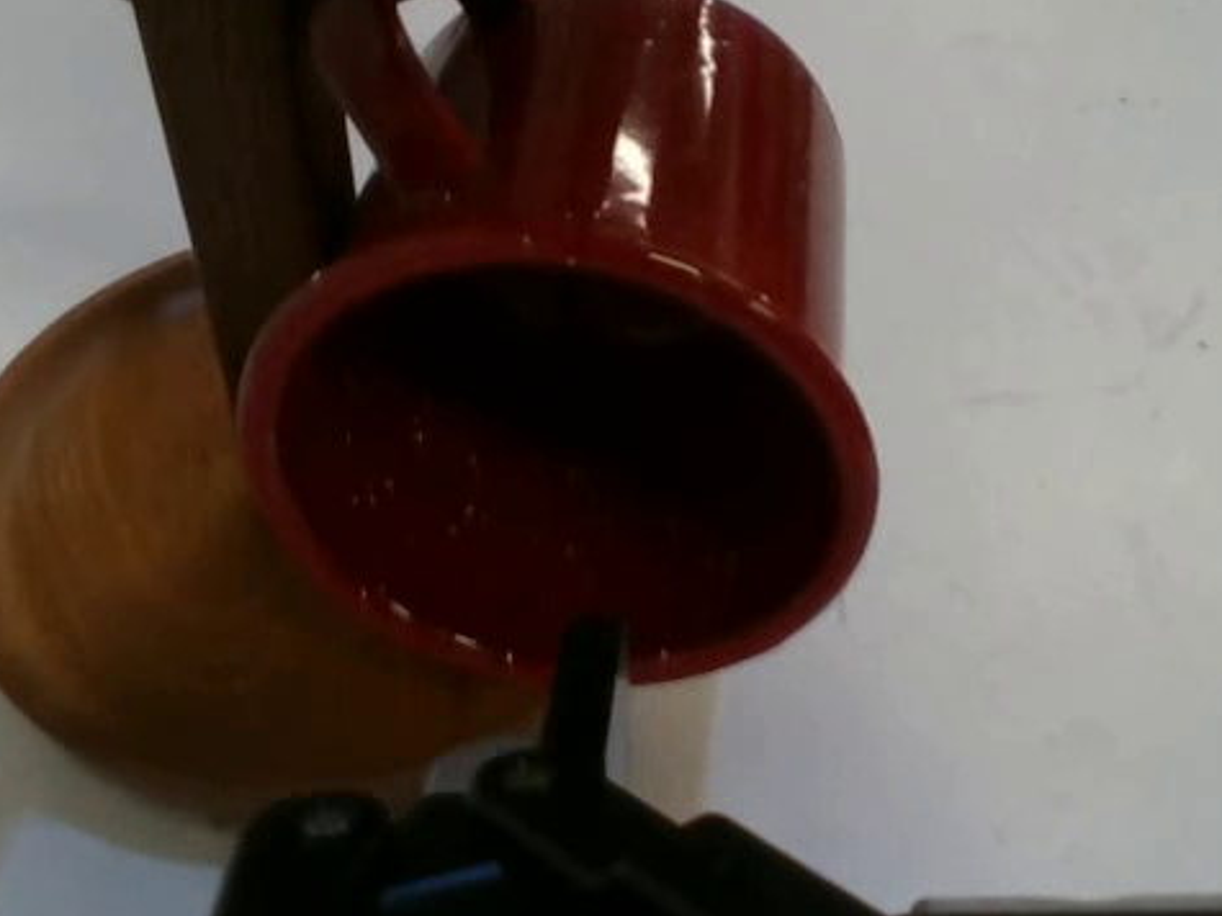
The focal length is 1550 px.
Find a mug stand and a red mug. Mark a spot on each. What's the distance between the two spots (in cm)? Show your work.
Mug stand: pixel (135, 611), depth ≈ 30.5 cm
Red mug: pixel (559, 400), depth ≈ 31.1 cm
Gap across the image ≈ 9.2 cm
Depth gap = 31.1 − 30.5 = 0.6 cm
Straight-line distance = √(gap across the image² + depth gap²) = √(9.2² + 0.6²) = 9.2 cm
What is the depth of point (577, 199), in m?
0.223
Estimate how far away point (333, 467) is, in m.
0.270
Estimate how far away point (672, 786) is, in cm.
30.2
